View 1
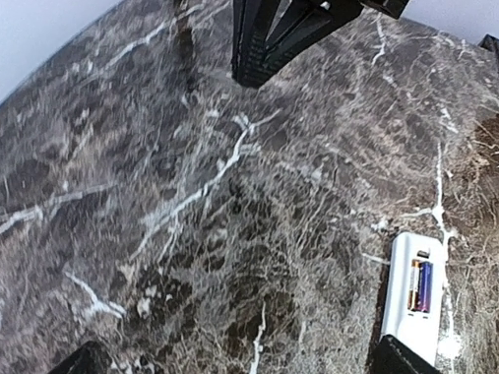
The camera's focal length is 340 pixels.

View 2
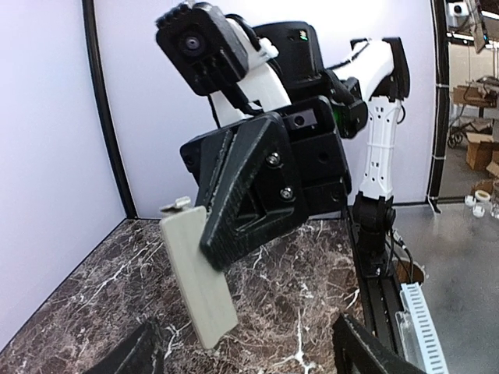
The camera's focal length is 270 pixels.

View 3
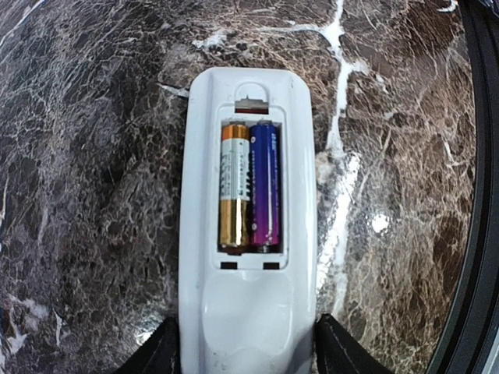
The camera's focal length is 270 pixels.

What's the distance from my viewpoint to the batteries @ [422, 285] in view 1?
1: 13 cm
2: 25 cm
2
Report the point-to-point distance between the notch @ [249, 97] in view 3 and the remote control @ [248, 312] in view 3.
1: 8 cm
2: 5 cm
1
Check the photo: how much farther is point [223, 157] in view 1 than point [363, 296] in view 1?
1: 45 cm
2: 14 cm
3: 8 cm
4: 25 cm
3
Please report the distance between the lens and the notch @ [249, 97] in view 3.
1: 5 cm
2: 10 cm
2
